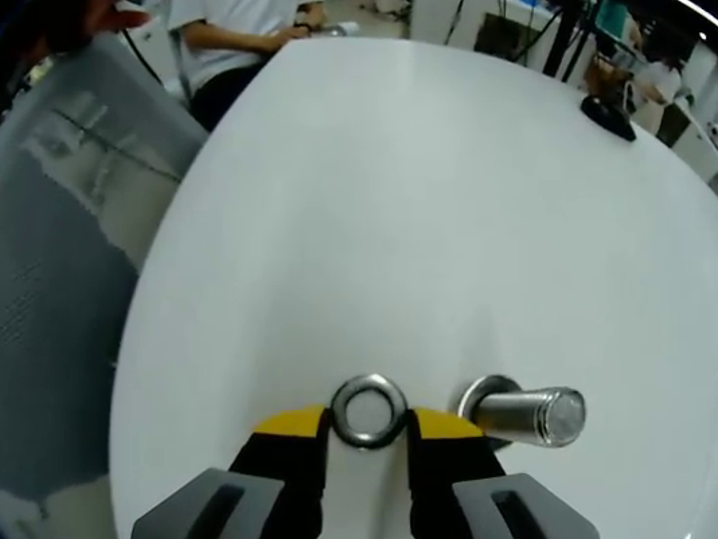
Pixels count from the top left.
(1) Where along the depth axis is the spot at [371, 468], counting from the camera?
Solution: 4.1 in
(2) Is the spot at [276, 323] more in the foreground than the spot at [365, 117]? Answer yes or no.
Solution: yes
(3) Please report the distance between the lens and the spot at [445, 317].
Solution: 5.3 in
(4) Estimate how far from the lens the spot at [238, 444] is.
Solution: 4.3 in
